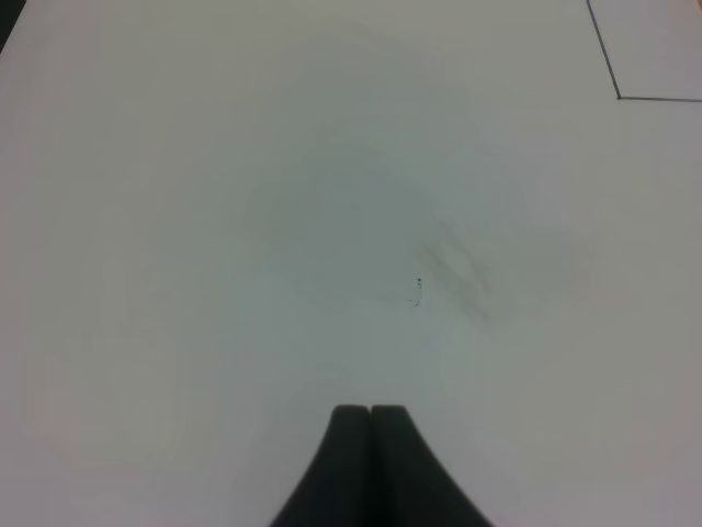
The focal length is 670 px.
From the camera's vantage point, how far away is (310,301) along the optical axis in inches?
15.84

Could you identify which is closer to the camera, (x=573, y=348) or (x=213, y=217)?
(x=573, y=348)

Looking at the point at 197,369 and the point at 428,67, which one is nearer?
the point at 197,369

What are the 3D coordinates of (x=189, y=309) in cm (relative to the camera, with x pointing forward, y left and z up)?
(39.7, 9.5, -2.9)

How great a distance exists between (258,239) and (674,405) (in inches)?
10.25

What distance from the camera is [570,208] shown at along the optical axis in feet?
1.459

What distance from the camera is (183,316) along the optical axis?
1.294 ft

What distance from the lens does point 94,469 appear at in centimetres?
34.5

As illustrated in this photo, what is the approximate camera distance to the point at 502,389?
0.375 meters

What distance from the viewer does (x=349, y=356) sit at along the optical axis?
38.3cm

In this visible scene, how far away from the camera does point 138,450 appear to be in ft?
1.150

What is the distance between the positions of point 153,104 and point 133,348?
0.196 meters

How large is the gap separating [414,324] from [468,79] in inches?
8.53

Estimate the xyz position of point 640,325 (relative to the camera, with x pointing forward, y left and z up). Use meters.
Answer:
(0.398, -0.171, -0.039)

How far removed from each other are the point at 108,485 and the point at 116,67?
12.40 inches

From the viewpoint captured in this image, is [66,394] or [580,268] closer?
[66,394]

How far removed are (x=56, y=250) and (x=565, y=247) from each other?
0.319m

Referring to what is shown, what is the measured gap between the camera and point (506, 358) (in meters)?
0.385

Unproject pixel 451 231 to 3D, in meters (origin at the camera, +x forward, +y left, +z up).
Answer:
(0.433, -0.066, 0.019)

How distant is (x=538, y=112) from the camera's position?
19.37 inches

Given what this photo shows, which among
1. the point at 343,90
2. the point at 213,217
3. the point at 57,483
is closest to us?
the point at 57,483

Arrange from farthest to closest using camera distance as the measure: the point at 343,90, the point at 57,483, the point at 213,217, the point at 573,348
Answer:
the point at 343,90
the point at 213,217
the point at 573,348
the point at 57,483
